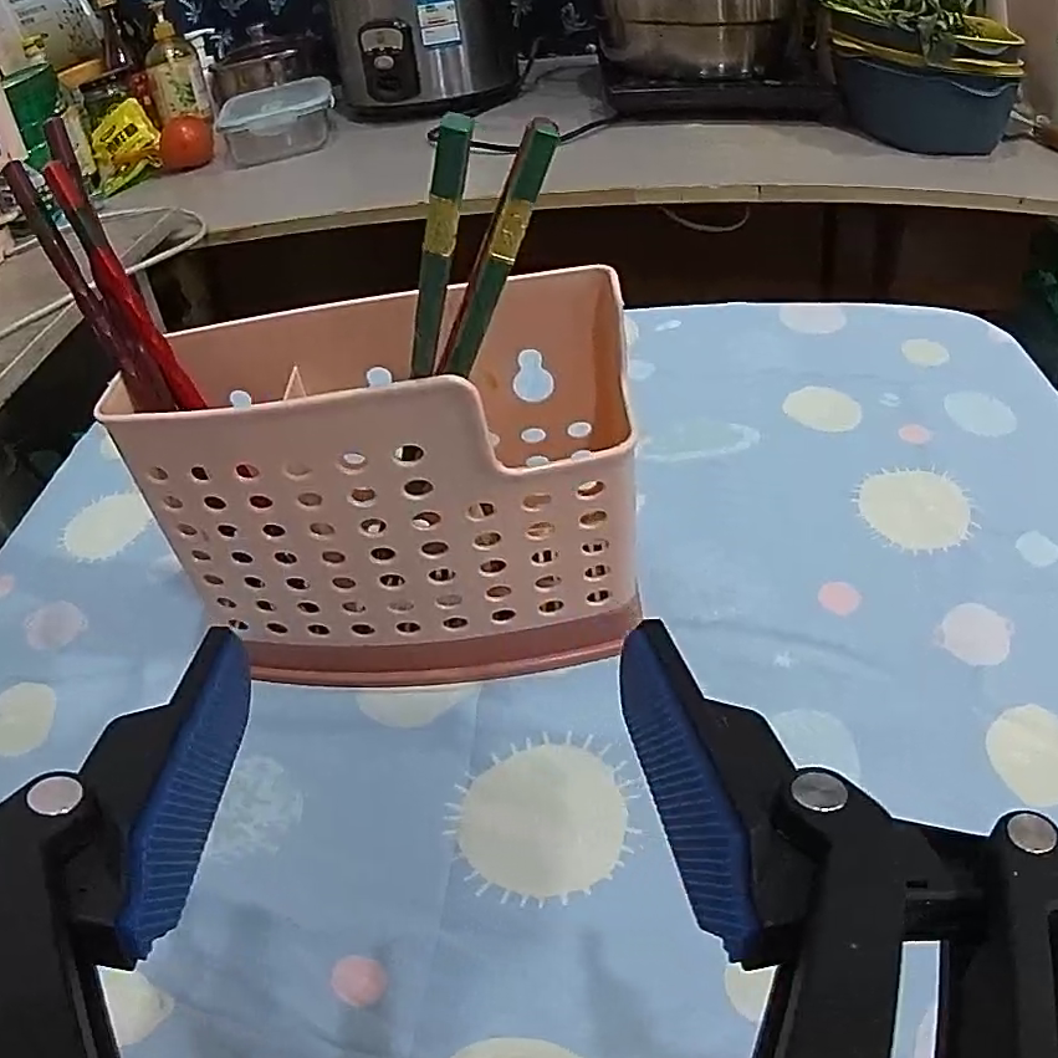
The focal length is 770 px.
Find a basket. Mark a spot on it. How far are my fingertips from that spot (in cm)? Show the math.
Where the fingertips would meet: at (441, 664), depth ≈ 12.9 cm
Basket: at (378, 527), depth ≈ 27.1 cm
Forward = object depth - fingertip depth = 27.1 - 12.9 = 14.2 cm
Right of the fingertips ≈ -2.1 cm
Down from the fingertips ≈ -1.0 cm
Straight-line distance = √(forward² + right² + down²) = √(14.2² + (-2.1)² + (-1.0)²) = 14.4 cm
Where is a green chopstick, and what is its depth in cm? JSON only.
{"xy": [537, 146], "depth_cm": 19.0}
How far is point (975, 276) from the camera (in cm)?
72.6
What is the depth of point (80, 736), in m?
0.32
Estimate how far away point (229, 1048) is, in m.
0.20
